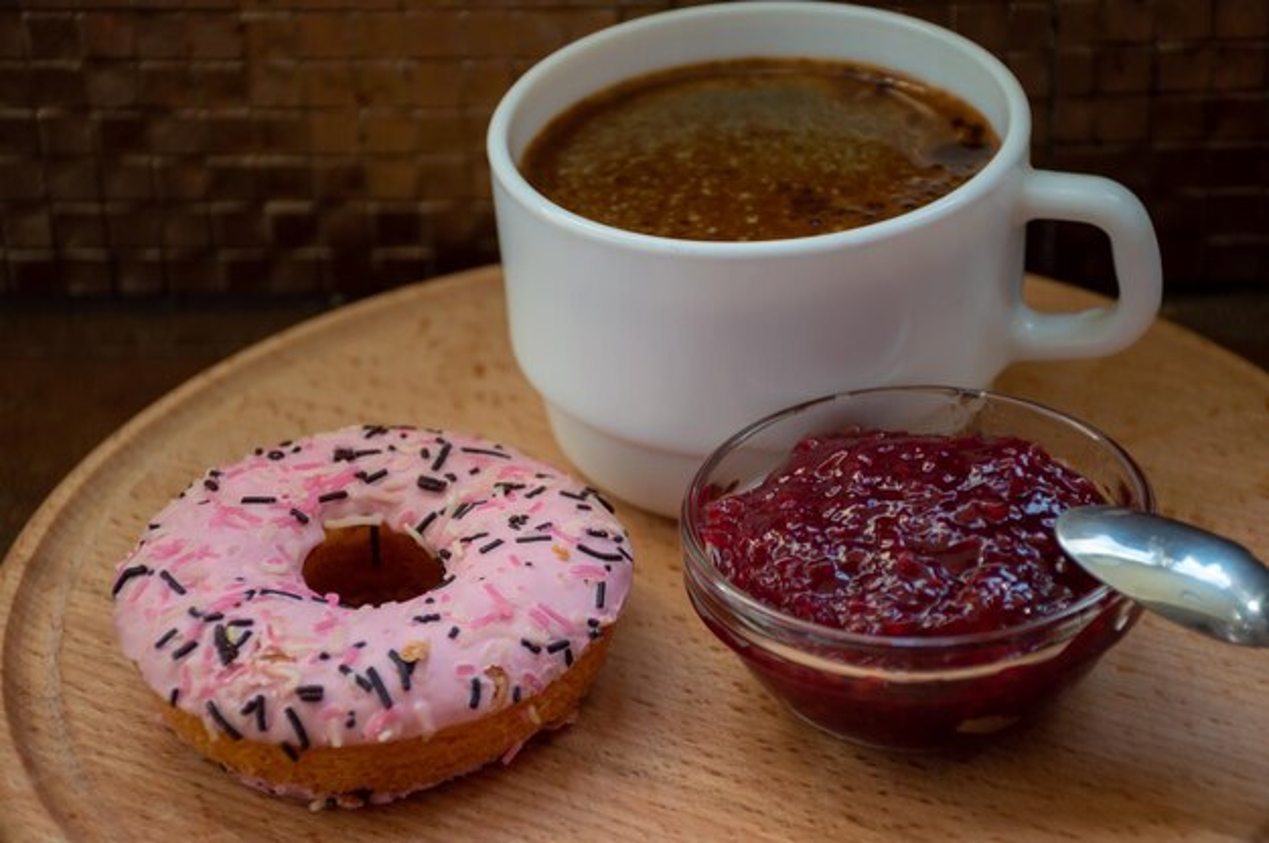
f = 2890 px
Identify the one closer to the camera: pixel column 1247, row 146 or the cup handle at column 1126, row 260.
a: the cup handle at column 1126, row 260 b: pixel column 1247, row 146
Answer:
a: the cup handle at column 1126, row 260
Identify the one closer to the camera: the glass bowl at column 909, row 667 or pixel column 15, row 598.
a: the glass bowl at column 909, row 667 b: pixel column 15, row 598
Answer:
a: the glass bowl at column 909, row 667
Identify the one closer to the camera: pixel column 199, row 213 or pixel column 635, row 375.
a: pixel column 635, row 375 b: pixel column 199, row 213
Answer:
a: pixel column 635, row 375
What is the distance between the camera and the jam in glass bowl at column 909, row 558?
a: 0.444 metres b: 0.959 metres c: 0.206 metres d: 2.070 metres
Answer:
a: 0.444 metres
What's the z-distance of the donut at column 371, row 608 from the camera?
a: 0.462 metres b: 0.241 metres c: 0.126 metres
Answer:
a: 0.462 metres
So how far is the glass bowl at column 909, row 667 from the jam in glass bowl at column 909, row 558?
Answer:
0.018 metres
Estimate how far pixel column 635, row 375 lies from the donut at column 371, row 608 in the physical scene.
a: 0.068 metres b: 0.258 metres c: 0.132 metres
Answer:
a: 0.068 metres
